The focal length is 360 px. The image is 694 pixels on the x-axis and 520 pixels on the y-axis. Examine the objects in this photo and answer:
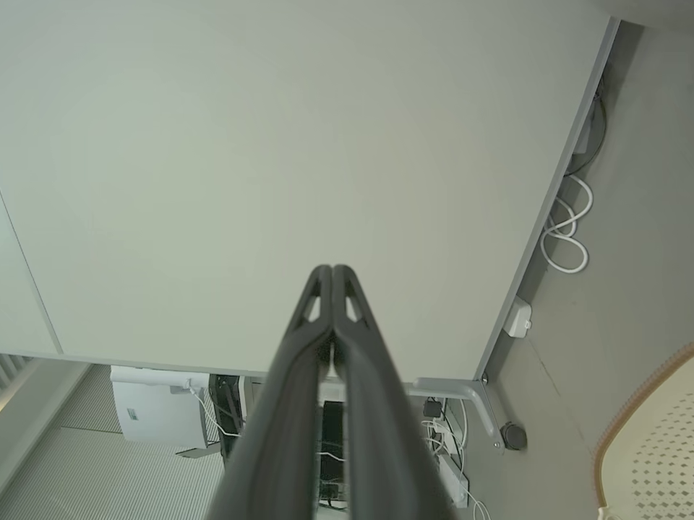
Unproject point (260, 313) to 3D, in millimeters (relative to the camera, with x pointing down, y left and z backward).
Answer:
(136, 219, -889)

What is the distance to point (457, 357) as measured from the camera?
987 millimetres

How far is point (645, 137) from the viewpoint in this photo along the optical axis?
1.955 feet

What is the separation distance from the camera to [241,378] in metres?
1.039

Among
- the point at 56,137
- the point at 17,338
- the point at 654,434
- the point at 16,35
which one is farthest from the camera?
the point at 17,338

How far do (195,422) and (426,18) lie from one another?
1287 mm

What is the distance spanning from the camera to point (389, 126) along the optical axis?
2.174ft

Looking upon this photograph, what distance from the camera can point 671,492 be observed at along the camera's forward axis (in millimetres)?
440

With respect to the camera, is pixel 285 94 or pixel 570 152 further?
pixel 570 152

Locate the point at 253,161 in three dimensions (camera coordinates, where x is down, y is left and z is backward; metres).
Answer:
(-0.193, 0.184, -0.686)

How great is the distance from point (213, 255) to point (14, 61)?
1.625ft

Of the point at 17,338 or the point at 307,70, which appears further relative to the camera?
the point at 17,338

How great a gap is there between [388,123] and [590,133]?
425 millimetres

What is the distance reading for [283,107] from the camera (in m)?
0.638

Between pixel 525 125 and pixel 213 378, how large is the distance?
1.051 meters

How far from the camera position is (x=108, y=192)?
70.6 cm

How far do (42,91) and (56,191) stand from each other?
19.8 centimetres

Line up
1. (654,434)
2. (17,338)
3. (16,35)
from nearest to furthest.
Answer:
1. (654,434)
2. (16,35)
3. (17,338)

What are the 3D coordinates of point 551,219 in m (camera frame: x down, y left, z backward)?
(-0.095, -0.480, -0.842)

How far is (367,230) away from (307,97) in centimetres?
29.3

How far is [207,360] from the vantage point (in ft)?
3.190

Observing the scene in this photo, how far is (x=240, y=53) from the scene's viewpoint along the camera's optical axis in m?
0.590

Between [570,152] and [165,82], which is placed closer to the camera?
[165,82]
